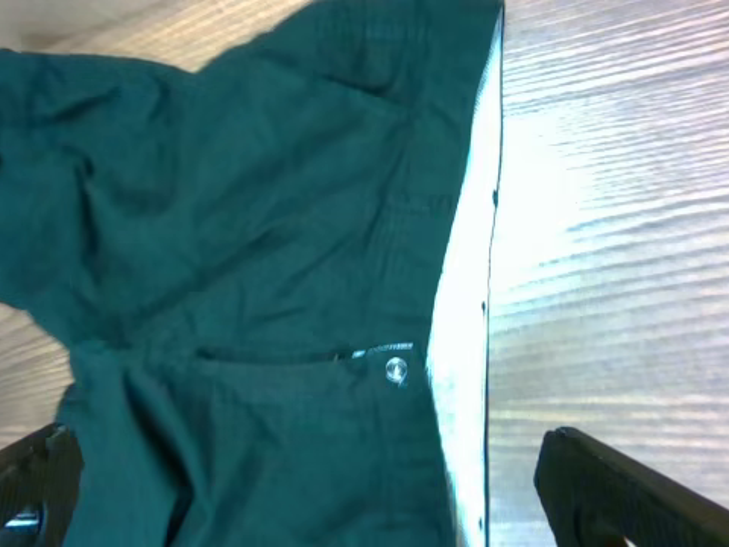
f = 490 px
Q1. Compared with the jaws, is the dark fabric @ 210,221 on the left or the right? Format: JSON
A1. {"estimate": "left"}

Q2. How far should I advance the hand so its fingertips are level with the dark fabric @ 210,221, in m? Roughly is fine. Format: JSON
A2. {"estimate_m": 0.30}

